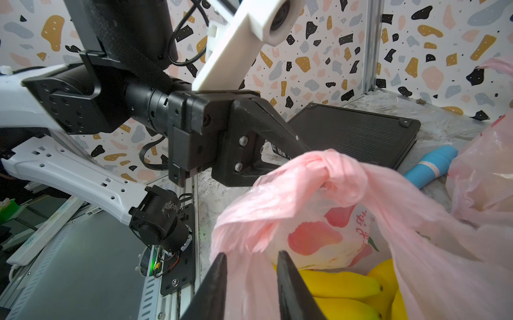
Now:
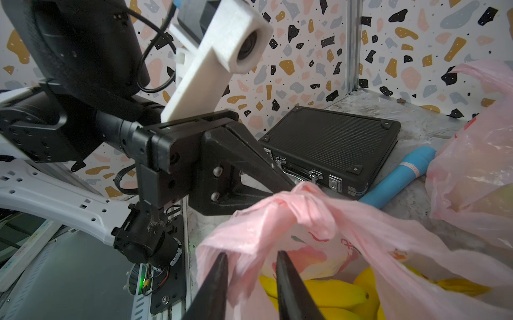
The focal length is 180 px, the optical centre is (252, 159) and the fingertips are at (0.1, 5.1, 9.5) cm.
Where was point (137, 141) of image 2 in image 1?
[172, 102]
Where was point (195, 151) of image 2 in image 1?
[223, 119]
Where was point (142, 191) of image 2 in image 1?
[172, 155]
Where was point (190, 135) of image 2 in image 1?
[221, 101]
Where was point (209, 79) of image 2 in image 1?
[239, 51]
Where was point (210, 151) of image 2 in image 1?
[238, 119]
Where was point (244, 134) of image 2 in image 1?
[268, 108]
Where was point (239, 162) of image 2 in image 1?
[265, 131]
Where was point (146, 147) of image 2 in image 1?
[181, 108]
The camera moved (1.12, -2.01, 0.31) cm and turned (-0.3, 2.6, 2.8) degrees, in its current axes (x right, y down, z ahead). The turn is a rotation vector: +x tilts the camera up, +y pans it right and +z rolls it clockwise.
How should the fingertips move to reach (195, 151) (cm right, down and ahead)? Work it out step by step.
Match in image 1: (223, 119)
Lens distortion: small
Without the rotation = (223, 119) rotated by (0.3, -2.6, -2.8) degrees = (213, 119)
Disparity in y = 119 - 151 = -32 px
Pixels from centre = 119 - 159 = -40 px
Depth = (focal length * move down - pixels from centre * move ahead) / disparity = (180 * (-2.01) - (-40) * 0.31) / (-32) = (-361.8 - (-12.4)) / (-32) = -349.4 / (-32) = 10.9 cm
Right of the camera = (x - centre x) * depth / focal length = (195 - 252) * 10.9 / 180 = -3.5 cm
Down from the camera = (y - centre y) * depth / focal length = (151 - 159) * 10.9 / 180 = -0.5 cm
From the fingertips = (right, down, depth) - fingertips = (-3.5, -0.5, 10.9) - (0.1, 5.1, 9.5) = (-3.6, -5.6, 1.4) cm
Would closing now pinch that exact spot? no
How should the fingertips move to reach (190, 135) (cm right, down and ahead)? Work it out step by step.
Match in image 1: (221, 101)
Lens distortion: small
Without the rotation = (221, 101) rotated by (0.3, -2.6, -2.8) degrees = (210, 101)
Disparity in y = 101 - 135 = -34 px
Pixels from centre = 101 - 159 = -58 px
Depth = (focal length * move down - pixels from centre * move ahead) / disparity = (180 * (-2.01) - (-58) * 0.31) / (-34) = (-361.8 - (-17.98)) / (-34) = -343.82 / (-34) = 10.1 cm
Right of the camera = (x - centre x) * depth / focal length = (190 - 252) * 10.1 / 180 = -3.5 cm
Down from the camera = (y - centre y) * depth / focal length = (135 - 159) * 10.1 / 180 = -1.3 cm
From the fingertips = (right, down, depth) - fingertips = (-3.5, -1.3, 10.1) - (0.1, 5.1, 9.5) = (-3.6, -6.4, 0.6) cm
Would closing now pinch that exact spot? no
